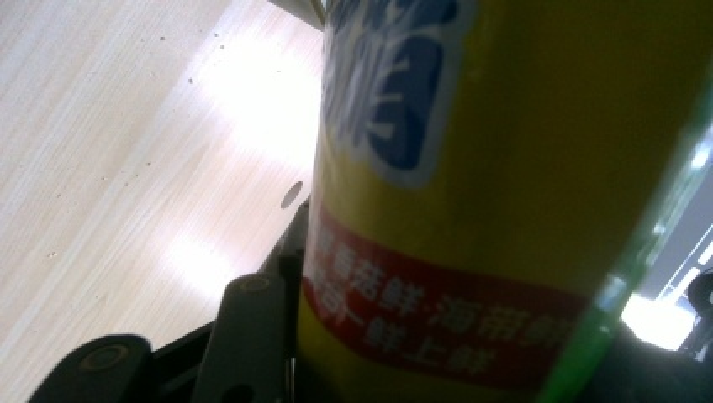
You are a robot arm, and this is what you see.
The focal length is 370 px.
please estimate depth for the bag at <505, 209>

5.1cm

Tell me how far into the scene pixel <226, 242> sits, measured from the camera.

44.8cm

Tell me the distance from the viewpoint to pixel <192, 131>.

27.3cm

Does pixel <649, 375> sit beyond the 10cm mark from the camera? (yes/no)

No

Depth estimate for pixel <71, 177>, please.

20.4cm

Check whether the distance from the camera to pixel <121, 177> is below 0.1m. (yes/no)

No

